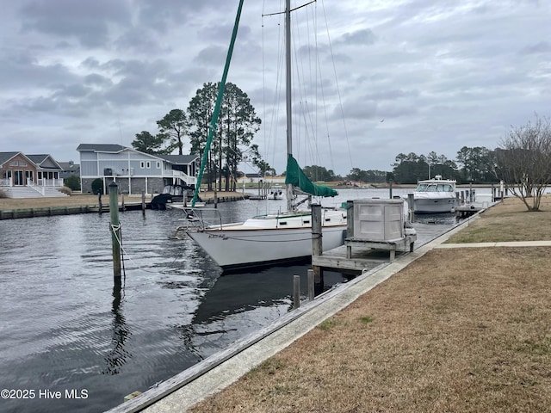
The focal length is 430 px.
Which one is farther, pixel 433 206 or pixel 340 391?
pixel 433 206

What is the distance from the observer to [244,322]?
10742 millimetres

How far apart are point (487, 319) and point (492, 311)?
0.41 meters

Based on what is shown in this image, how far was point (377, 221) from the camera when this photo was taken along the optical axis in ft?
39.3

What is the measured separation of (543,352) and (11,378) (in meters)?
8.28

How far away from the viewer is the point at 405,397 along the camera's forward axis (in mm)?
4164

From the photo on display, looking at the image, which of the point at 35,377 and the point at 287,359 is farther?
the point at 35,377

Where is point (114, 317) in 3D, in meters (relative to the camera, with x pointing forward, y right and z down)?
(11.15, -4.14, 2.84)

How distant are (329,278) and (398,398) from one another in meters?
11.6

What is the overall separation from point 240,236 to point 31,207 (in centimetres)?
3453

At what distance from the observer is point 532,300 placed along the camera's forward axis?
22.0 ft

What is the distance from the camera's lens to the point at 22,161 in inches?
2534

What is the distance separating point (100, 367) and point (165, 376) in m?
1.36

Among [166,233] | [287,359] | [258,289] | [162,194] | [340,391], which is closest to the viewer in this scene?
[340,391]

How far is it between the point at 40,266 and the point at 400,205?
14.5 meters

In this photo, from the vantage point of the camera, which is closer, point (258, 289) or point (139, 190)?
point (258, 289)

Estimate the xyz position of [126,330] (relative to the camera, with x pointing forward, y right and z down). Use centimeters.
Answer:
(1008, -346, 288)

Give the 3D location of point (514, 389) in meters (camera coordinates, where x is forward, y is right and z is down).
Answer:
(4.12, 2.26, 1.73)

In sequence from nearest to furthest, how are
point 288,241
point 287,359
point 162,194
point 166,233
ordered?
point 287,359 < point 288,241 < point 166,233 < point 162,194

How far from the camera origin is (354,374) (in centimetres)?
475

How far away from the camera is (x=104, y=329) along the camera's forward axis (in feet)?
33.5

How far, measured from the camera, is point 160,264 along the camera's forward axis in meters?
18.1

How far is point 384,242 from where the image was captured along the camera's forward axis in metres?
11.8
